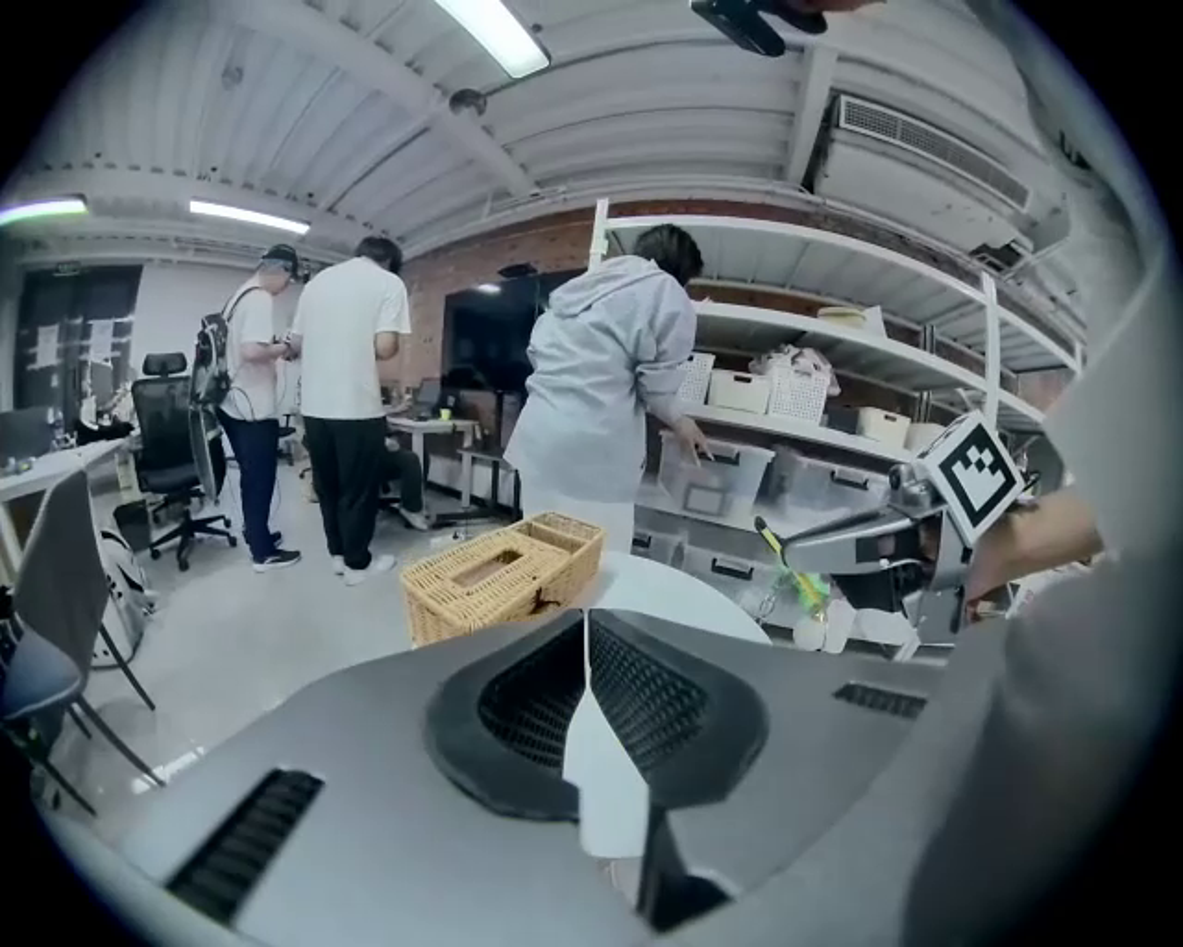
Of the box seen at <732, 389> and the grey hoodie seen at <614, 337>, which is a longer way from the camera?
box
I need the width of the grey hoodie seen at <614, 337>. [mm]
382
